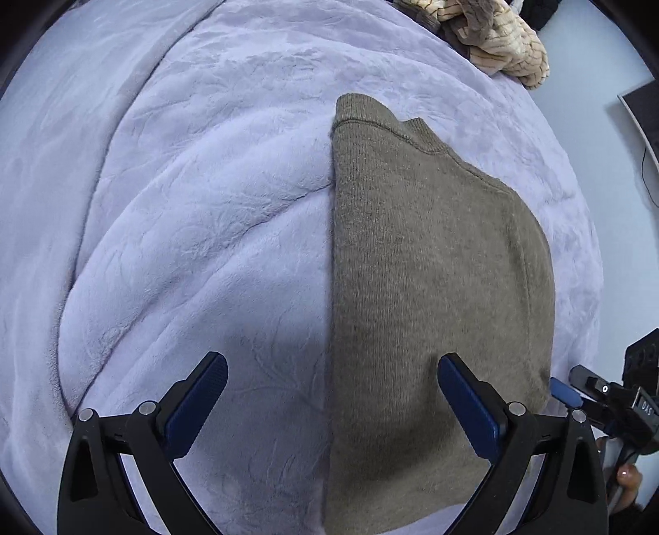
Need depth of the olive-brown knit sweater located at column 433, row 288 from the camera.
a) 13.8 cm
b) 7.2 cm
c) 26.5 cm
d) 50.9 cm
a
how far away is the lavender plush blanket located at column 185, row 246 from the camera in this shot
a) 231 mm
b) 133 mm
b
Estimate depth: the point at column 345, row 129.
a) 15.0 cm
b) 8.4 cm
a
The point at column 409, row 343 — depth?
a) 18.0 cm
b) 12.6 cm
b
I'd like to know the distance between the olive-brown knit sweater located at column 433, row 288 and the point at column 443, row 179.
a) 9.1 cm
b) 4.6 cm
a
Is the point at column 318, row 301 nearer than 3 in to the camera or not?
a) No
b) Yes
a
